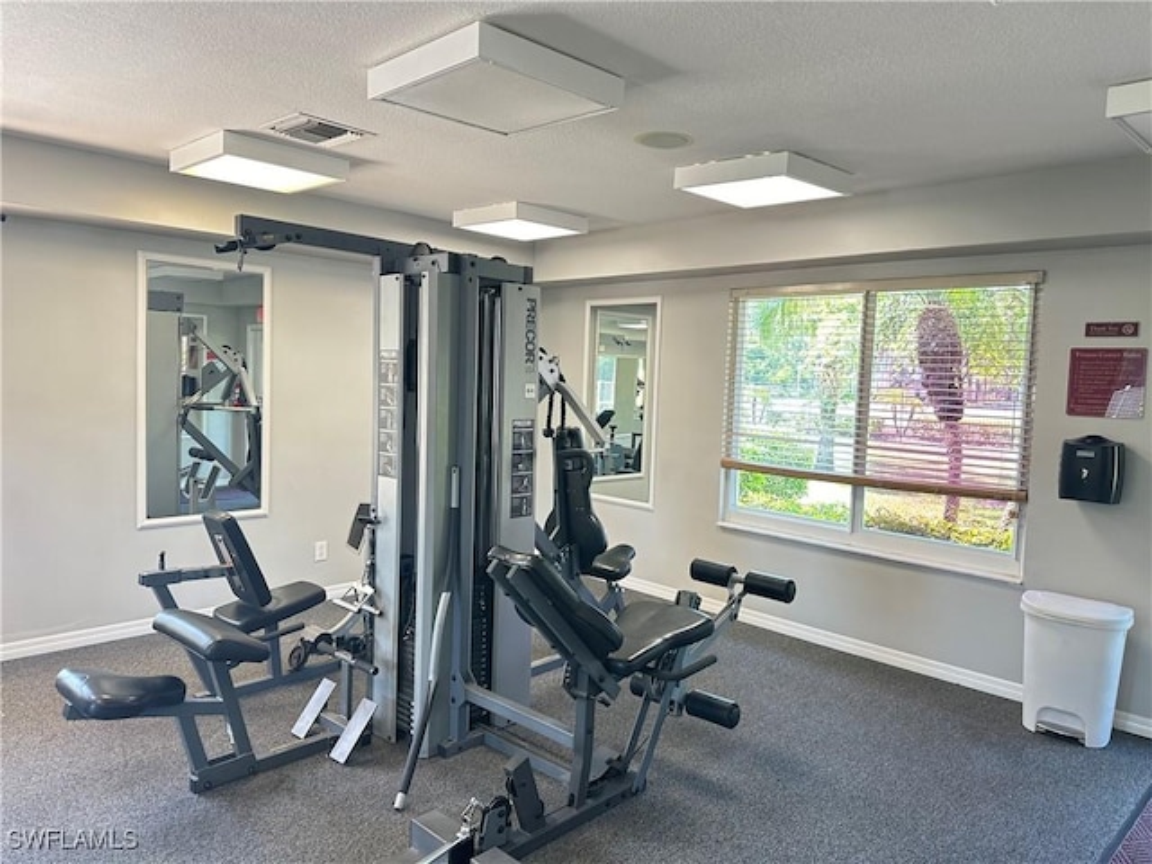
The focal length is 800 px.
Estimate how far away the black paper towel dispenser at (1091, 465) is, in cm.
351.0
